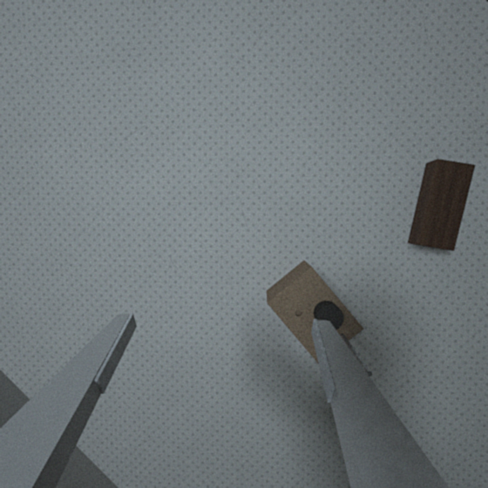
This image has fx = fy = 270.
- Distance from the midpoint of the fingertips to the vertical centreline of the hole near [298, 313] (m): 0.07
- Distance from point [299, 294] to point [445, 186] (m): 0.18
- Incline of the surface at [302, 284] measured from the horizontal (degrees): 0
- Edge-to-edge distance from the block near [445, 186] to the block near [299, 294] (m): 0.10
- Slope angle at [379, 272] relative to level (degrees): 0
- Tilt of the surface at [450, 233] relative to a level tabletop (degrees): 0
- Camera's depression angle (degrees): 84
